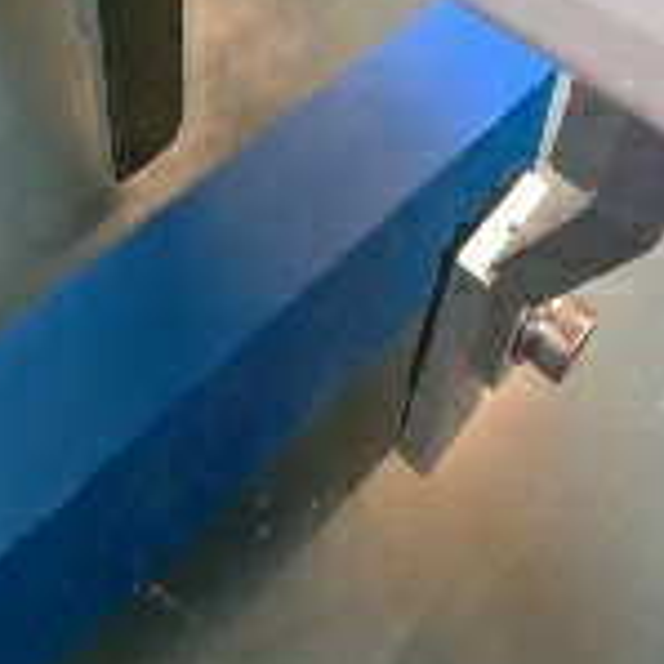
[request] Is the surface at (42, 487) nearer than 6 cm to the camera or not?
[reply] no
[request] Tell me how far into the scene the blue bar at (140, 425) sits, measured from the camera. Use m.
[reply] I'd say 0.128 m.
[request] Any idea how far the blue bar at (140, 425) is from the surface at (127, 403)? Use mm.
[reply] I'd say 5 mm.
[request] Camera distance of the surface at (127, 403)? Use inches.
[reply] 5.1 in from the camera.
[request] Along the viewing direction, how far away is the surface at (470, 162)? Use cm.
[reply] I'd estimate 17.8 cm.
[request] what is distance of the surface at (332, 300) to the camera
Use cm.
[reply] I'd estimate 15.8 cm.
